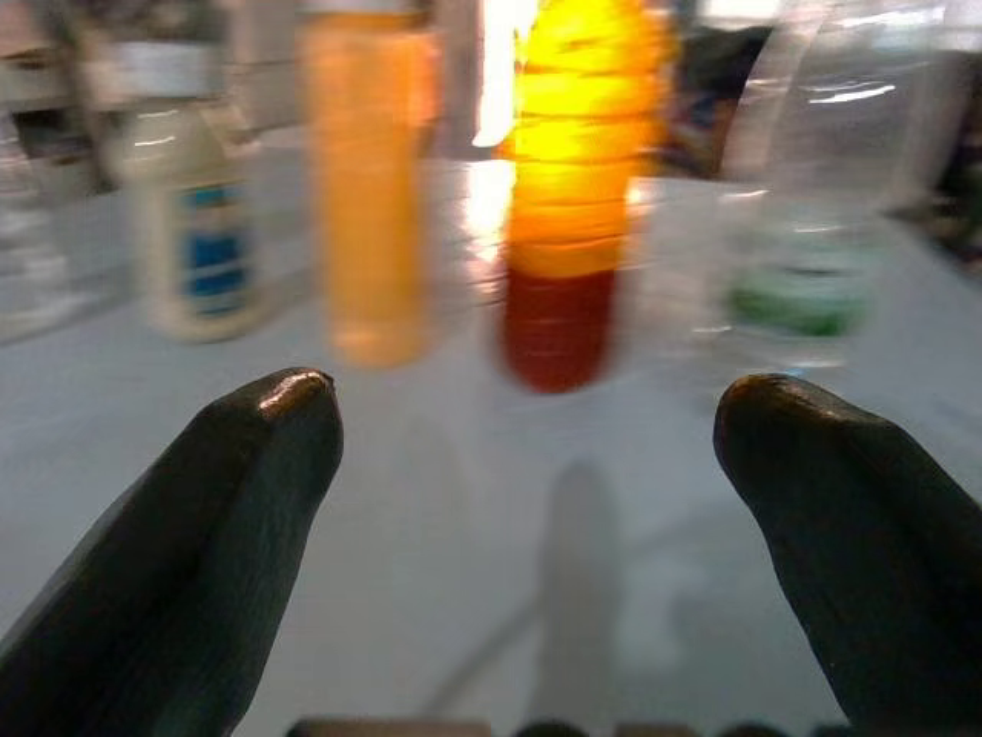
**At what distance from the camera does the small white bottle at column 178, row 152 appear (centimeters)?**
30.7 centimeters.

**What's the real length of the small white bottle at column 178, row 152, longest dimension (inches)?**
5.8 inches.

